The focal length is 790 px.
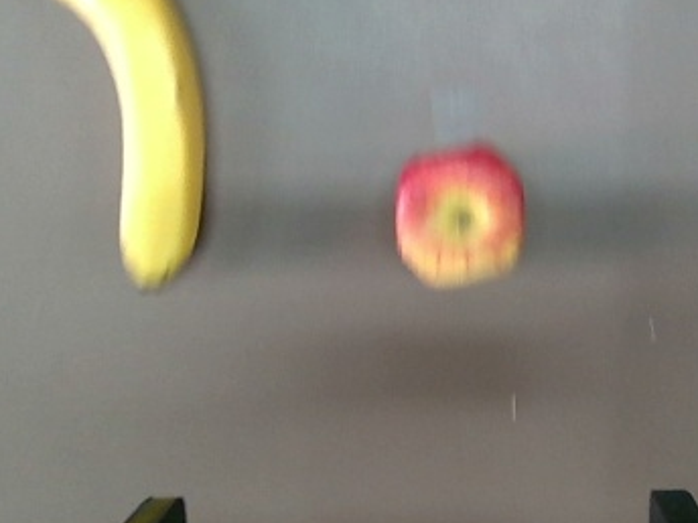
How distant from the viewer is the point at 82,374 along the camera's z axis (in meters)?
0.471

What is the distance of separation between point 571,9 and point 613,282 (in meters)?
0.151

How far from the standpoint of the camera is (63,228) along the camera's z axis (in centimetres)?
45.5

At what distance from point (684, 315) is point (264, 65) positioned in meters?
0.268

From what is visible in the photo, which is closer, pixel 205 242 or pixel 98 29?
pixel 98 29

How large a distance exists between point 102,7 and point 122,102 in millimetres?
46

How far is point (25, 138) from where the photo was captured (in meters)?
0.448

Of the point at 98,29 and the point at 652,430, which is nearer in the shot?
the point at 98,29

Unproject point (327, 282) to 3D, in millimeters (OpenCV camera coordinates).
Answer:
(-10, 11, 442)

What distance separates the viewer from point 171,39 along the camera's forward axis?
39.6cm

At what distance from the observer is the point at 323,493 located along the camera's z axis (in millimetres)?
467

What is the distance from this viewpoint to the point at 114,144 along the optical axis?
442 mm

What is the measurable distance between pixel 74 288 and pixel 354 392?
0.539 feet

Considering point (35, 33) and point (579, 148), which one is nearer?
point (579, 148)

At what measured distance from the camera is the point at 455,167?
1.173 feet

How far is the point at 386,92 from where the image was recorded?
16.43 inches

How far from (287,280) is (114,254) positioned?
9.5 centimetres

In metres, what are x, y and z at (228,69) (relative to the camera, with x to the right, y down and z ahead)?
(-0.063, -0.102, 0.427)

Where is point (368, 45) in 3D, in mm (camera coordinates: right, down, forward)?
(11, -114, 414)

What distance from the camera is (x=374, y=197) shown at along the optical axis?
0.429m

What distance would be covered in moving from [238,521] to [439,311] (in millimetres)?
171
